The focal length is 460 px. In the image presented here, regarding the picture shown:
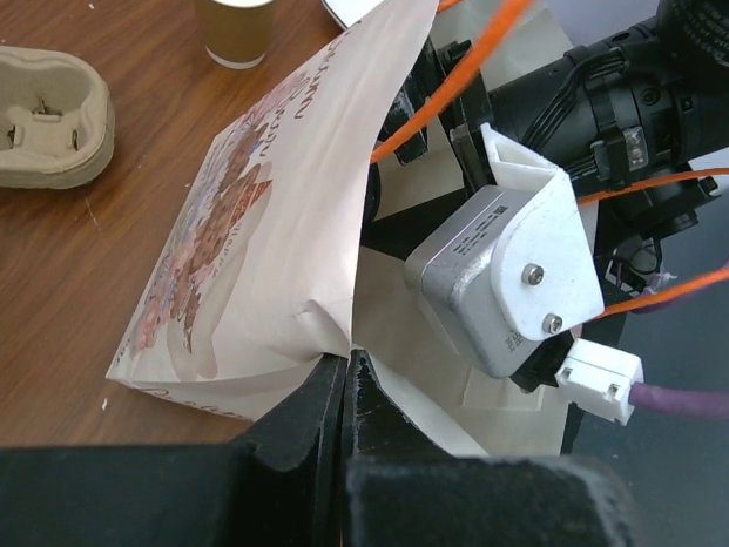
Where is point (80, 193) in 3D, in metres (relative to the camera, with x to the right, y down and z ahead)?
(-0.246, -0.069, 0.398)

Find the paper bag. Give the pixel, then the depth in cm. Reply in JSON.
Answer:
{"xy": [261, 228], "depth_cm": 17.2}

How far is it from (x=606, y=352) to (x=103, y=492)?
13.0 cm

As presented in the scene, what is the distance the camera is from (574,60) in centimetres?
17.2

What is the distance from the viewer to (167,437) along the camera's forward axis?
0.356m

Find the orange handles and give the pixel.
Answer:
(460, 66)

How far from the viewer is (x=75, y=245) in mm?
383

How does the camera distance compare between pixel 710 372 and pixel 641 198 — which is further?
pixel 710 372

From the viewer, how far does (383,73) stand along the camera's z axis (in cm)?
15.2

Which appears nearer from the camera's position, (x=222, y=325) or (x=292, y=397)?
(x=292, y=397)

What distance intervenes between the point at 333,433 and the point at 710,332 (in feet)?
1.976

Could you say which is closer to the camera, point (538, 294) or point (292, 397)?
point (292, 397)

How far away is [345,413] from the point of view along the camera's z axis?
0.092 meters

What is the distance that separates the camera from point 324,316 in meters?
0.126

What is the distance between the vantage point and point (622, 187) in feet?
0.589

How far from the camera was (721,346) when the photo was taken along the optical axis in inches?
20.35

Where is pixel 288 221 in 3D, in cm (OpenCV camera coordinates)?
(-2.6, -1.8, 15.7)

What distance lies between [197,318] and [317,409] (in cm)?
11.4

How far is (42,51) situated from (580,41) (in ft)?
2.092
